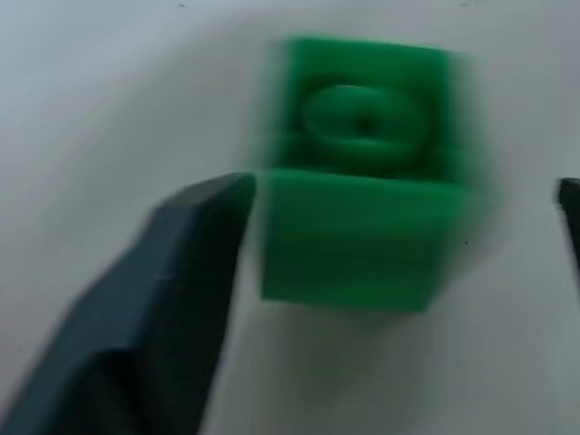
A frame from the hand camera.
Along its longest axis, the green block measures 2.1 in.
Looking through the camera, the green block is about 3.5 in away.
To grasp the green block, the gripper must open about 1.3 in.
